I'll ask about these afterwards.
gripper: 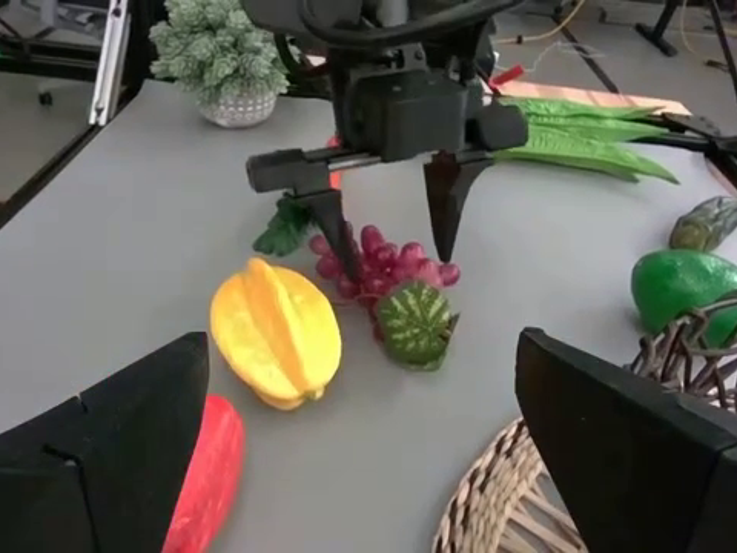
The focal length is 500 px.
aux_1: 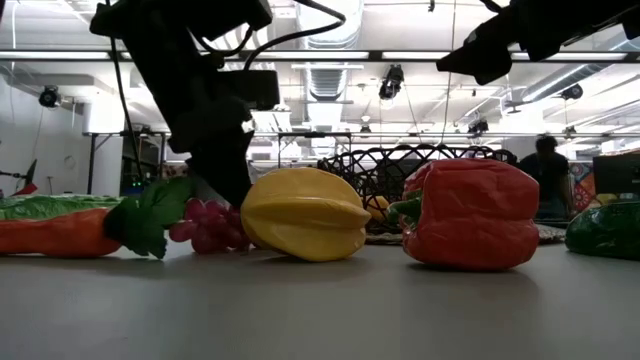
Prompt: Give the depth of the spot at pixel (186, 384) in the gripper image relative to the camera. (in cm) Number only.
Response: 8.8

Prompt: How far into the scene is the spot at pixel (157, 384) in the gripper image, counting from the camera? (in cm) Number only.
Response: 7.6

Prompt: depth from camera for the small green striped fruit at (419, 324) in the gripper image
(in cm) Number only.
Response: 31.9

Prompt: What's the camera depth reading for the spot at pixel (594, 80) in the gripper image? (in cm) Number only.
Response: 318.0

